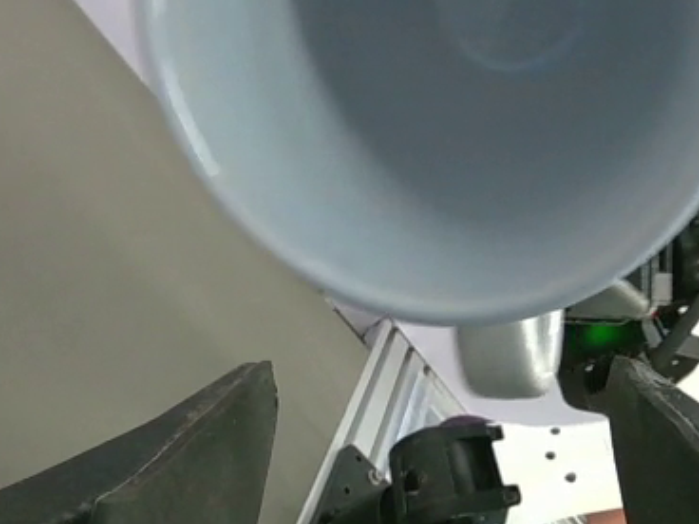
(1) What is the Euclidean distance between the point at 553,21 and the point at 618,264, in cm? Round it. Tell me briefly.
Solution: The 3D distance between the point at 553,21 and the point at 618,264 comes to 5 cm.
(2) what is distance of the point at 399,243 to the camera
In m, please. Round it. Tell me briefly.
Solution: Seen from the camera, the point at 399,243 lies at a depth of 0.12 m.
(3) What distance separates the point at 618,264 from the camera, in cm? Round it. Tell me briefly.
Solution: The estimated depth of the point at 618,264 from the camera is 10 cm.
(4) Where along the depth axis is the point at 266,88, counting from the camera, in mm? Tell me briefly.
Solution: The camera is separated from the point at 266,88 by 120 mm.
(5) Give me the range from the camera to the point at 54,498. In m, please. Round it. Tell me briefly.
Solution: From the viewpoint of this photo, the point at 54,498 is 0.08 m away.
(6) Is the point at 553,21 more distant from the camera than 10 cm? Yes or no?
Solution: Yes
